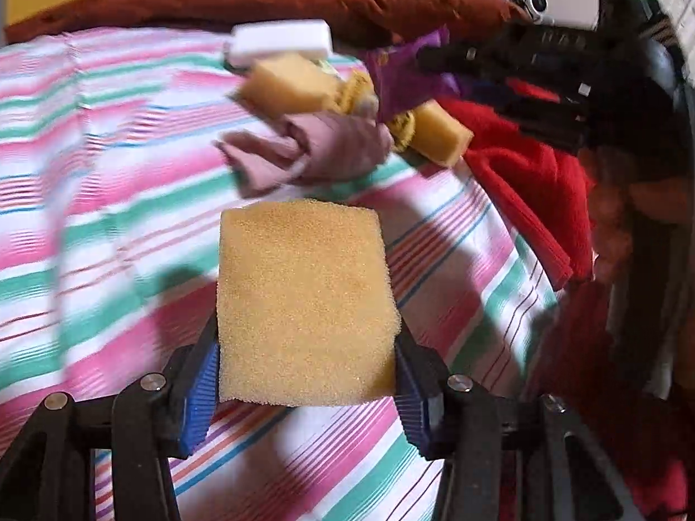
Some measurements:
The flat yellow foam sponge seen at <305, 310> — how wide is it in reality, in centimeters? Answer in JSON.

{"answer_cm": 5.3}

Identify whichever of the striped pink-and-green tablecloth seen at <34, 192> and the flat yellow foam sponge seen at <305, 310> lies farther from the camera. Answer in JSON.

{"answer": "striped pink-and-green tablecloth"}

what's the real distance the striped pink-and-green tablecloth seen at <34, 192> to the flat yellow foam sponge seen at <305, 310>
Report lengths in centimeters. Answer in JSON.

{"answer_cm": 18.3}

